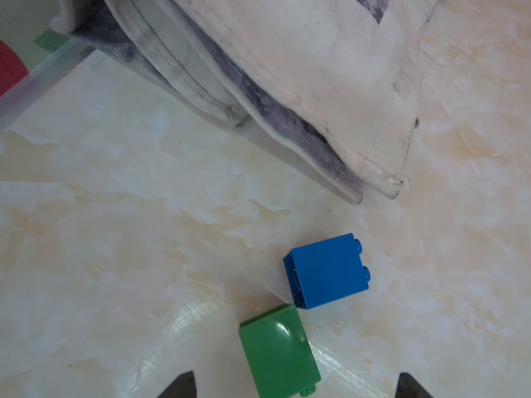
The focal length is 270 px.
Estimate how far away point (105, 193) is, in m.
0.167
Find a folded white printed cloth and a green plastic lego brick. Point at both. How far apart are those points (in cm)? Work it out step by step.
Folded white printed cloth: at (291, 82), depth ≈ 15.0 cm
Green plastic lego brick: at (279, 363), depth ≈ 13.5 cm
Difference across the image ≈ 14.2 cm
Depth difference = 15.0 - 13.5 = 1.5 cm
Distance = √(difference across the image² + depth difference²) = √(14.2² + 1.5²) = 14.3 cm
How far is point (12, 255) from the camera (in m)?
0.152
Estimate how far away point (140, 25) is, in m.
0.146
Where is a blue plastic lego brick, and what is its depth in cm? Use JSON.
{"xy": [326, 277], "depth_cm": 15.0}
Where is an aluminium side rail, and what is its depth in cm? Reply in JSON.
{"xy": [1, 111], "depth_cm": 16.6}
